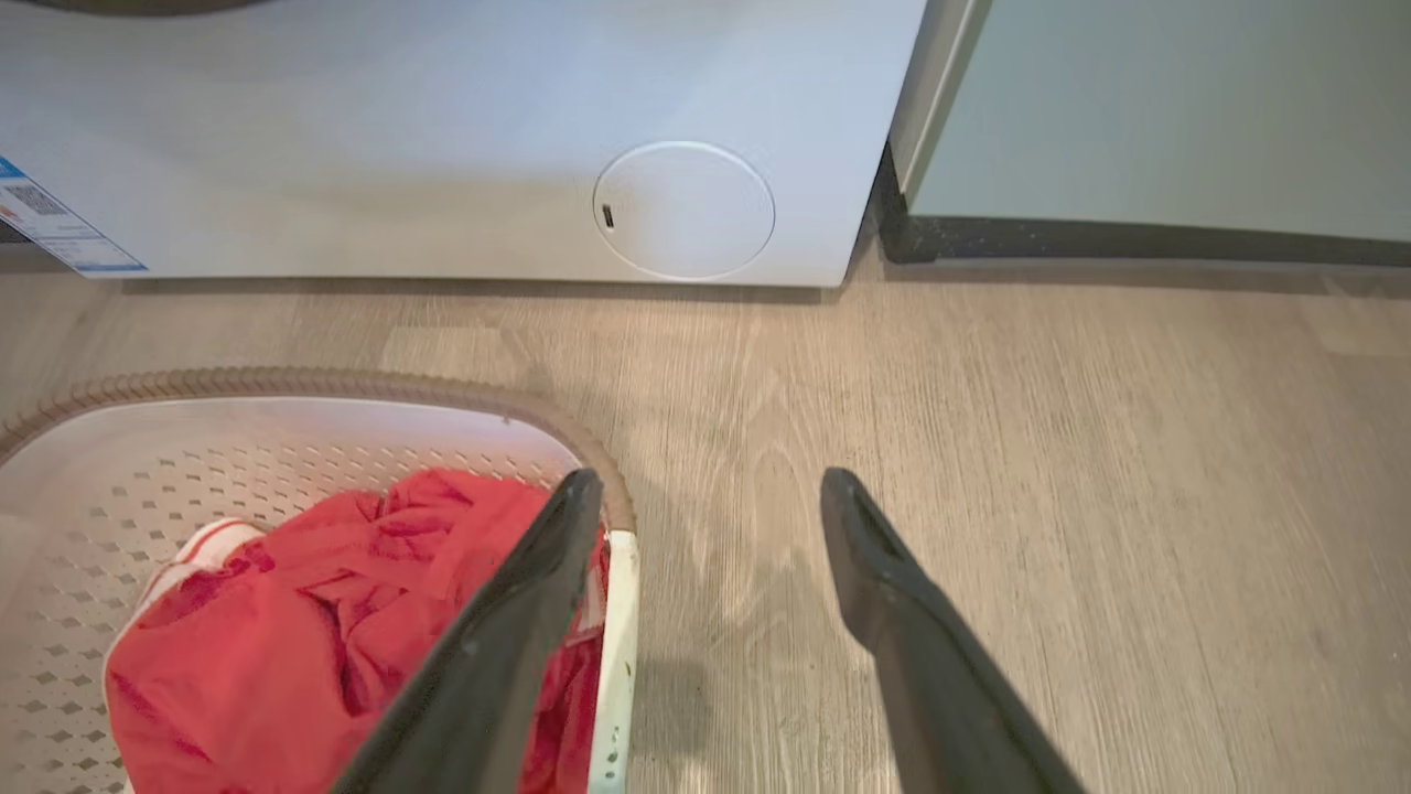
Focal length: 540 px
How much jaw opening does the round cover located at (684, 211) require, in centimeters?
10.7 cm wide.
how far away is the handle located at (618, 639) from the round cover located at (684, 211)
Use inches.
That's roughly 9.6 in.
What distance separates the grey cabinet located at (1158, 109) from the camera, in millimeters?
Depth: 267 mm.
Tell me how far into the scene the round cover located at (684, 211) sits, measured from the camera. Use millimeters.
I'd estimate 325 mm.
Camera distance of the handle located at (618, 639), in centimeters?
Looks like 16.8 cm.
